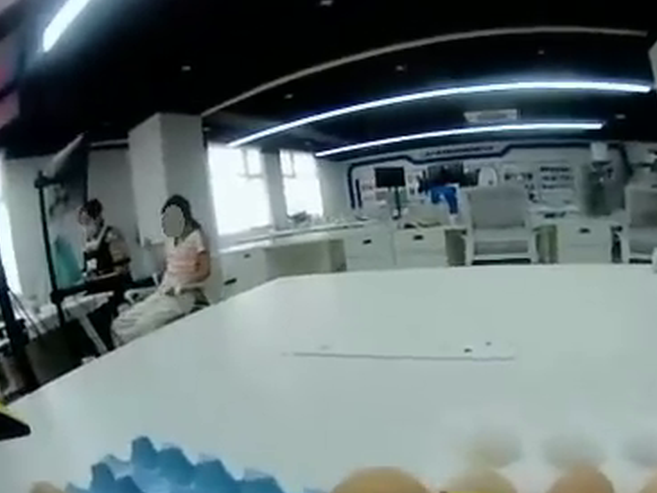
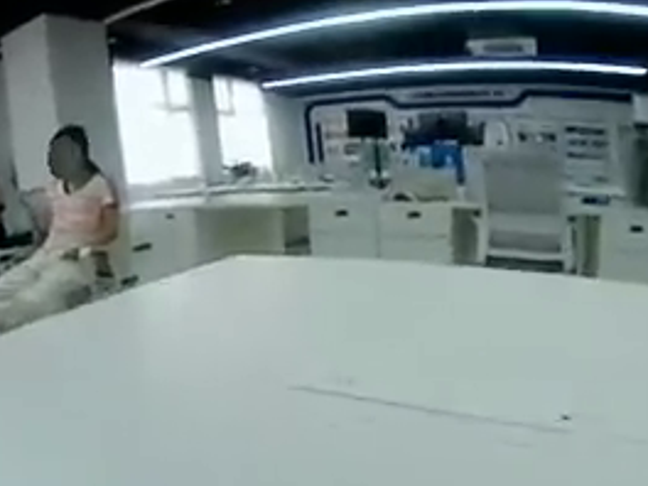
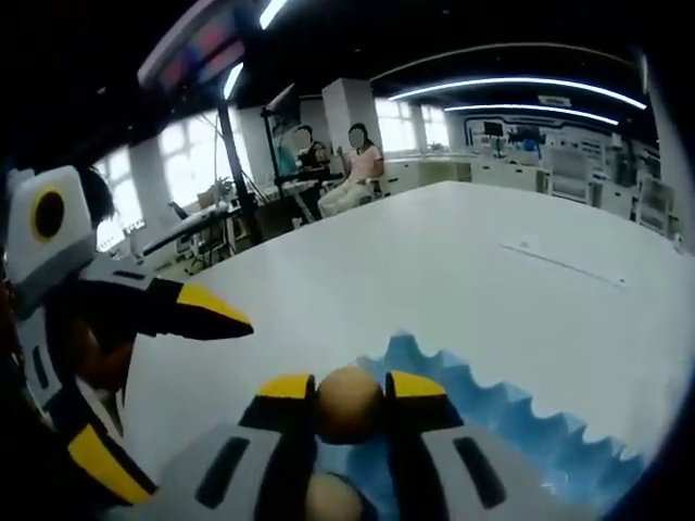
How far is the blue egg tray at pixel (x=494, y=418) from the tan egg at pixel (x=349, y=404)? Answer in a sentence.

distance from the blue egg tray at pixel (x=494, y=418) to the tan egg at pixel (x=349, y=404) is roughly 0.08 metres

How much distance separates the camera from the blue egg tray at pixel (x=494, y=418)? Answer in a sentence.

From the lens, the blue egg tray at pixel (x=494, y=418) is about 0.09 metres away.

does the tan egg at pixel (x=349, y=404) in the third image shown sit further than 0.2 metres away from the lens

no

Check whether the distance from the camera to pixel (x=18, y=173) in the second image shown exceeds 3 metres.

yes

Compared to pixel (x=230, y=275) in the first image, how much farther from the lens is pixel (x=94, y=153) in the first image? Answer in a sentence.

Along the optical axis, pixel (x=94, y=153) in the first image lies beyond pixel (x=230, y=275) in the first image by 0.74 metres.

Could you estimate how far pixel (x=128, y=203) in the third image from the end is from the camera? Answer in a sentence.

From where the picture was taken, pixel (x=128, y=203) in the third image from the end is about 4.73 metres away.

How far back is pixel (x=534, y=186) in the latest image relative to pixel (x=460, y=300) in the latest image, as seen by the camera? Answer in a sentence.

Compared with pixel (x=460, y=300) in the latest image, pixel (x=534, y=186) in the latest image is farther from the lens by 1.37 metres.

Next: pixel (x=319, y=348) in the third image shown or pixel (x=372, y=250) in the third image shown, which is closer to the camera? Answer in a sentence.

Between pixel (x=319, y=348) in the third image shown and pixel (x=372, y=250) in the third image shown, the one that comes first in depth is pixel (x=319, y=348) in the third image shown.

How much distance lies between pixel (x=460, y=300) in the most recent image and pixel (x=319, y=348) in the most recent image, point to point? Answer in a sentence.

The straight-line distance between pixel (x=460, y=300) in the most recent image and pixel (x=319, y=348) in the most recent image is 0.16 metres.

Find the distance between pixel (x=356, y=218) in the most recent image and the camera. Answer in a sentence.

Measured from the camera, pixel (x=356, y=218) in the most recent image is 0.57 metres away.

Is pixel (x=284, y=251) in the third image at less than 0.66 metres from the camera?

yes

